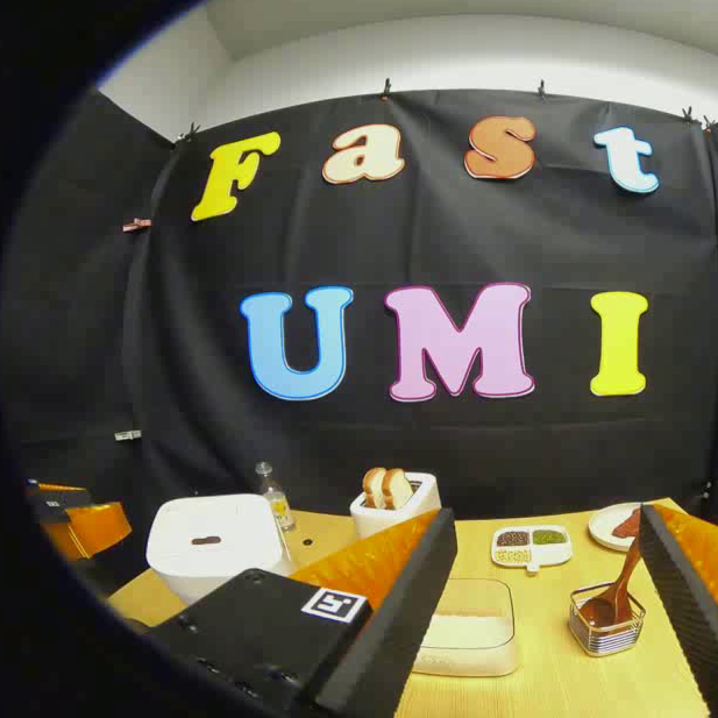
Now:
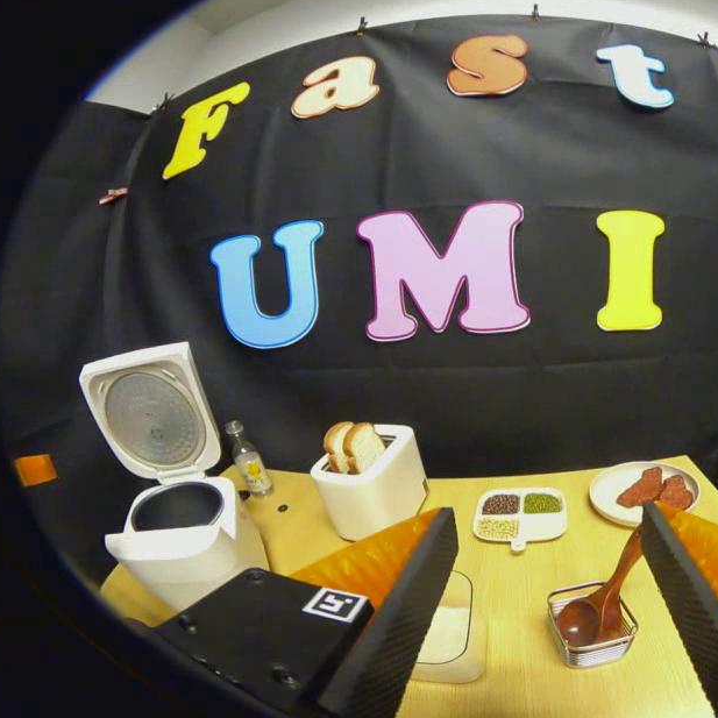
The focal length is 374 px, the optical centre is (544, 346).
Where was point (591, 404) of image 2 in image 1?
[585, 457]
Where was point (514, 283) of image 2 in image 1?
[522, 355]
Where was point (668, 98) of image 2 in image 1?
[653, 182]
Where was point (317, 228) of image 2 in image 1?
[346, 295]
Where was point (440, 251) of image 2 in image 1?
[458, 326]
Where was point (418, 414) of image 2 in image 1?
[437, 466]
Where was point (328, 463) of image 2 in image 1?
[366, 501]
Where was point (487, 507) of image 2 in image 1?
[501, 541]
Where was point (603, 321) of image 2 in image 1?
[596, 388]
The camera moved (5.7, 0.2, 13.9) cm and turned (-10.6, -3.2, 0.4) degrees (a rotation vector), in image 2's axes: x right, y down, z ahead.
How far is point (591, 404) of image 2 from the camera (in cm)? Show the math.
In image 1: (585, 457)
Lens distortion: too large to triangulate
Depth ~ 84.9 cm
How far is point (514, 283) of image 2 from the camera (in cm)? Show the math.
In image 1: (522, 355)
Lens distortion: too large to triangulate
Depth ~ 77.1 cm
